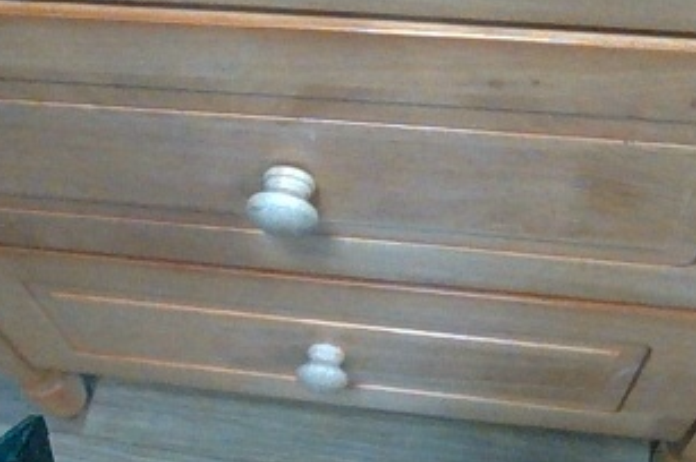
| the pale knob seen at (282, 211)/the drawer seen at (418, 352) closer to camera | the pale knob |
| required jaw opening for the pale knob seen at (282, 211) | 1.9 centimetres |
